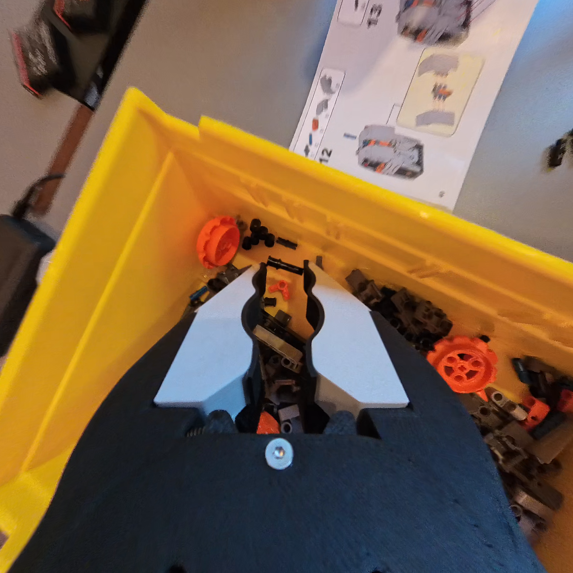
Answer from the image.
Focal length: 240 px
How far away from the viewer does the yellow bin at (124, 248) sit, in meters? 0.125 m
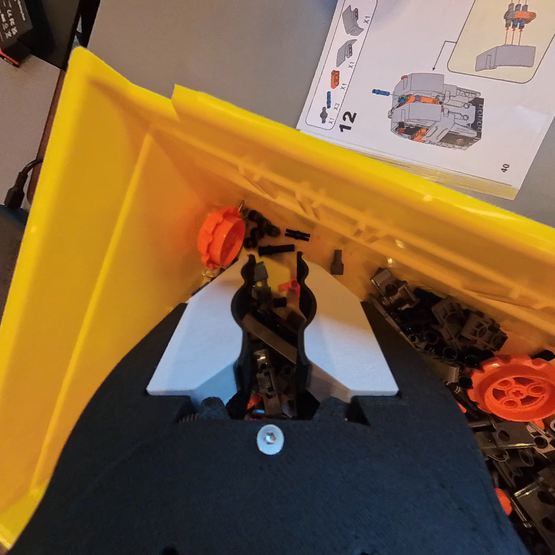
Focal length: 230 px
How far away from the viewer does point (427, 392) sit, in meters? 0.063 m
